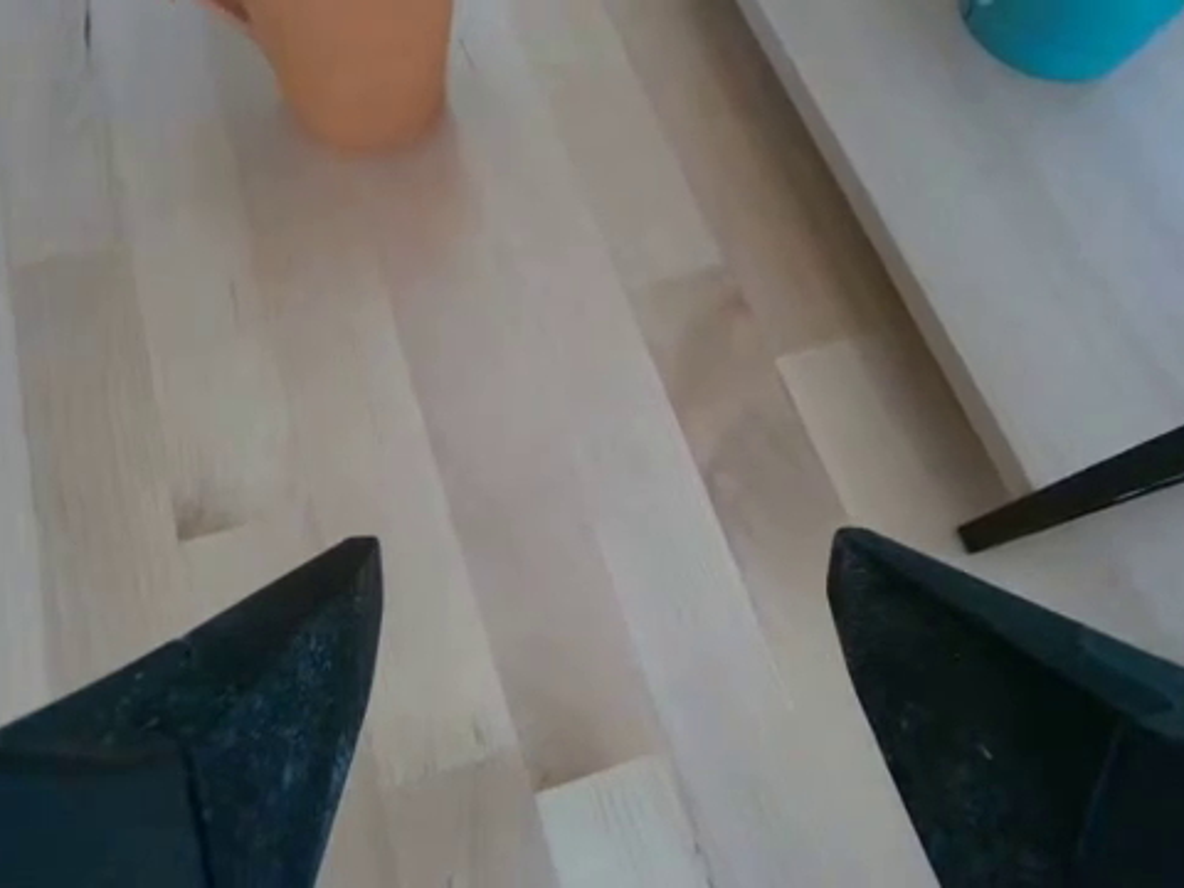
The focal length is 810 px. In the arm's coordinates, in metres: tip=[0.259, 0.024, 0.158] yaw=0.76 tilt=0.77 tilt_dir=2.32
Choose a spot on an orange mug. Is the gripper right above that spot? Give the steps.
Orange mug: at (358, 60)
Where the gripper would land: (558, 707)
Gap right in the picture ≈ -0.074 m
Gap up in the picture ≈ 0.223 m
Picture right, in the arm's axes = (cos(yaw), sin(yaw)) = (cos(0.76), sin(0.76)) = (0.725, 0.689)
Picture up, in the arm's axes = (-sin(yaw), cos(yaw)) = (-0.689, 0.725)
Move = gap right * picture right + gap up * picture up = -0.074 * (0.725, 0.689) + 0.223 * (-0.689, 0.725) = (-0.207, 0.111) m
Target = tip + move = (0.259, 0.024) + (-0.207, 0.111) = (0.052, 0.135) m
Length of the move = sqrt((-0.207)^2 + 0.111^2) = 0.235 m
Lined up (within 0.02 m)? 0.235 >= 0.02, so no
